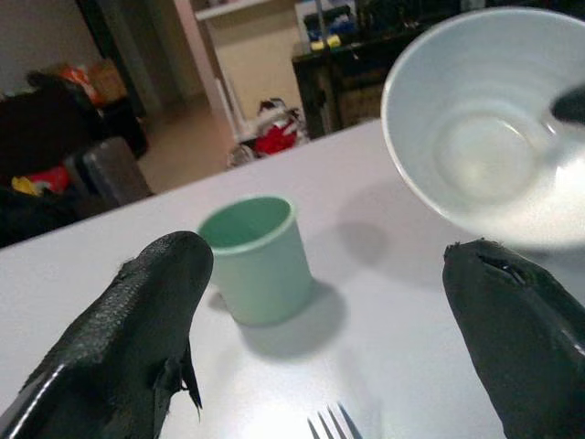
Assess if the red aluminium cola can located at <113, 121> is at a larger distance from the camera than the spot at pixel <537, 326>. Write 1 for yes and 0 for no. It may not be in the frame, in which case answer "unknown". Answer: unknown
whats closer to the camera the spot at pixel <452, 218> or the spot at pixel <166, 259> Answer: spot at pixel <166, 259>
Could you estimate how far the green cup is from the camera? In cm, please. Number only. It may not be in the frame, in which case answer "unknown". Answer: 25.9
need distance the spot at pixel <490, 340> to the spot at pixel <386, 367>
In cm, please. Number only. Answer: 17.7
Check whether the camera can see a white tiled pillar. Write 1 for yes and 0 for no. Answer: 0
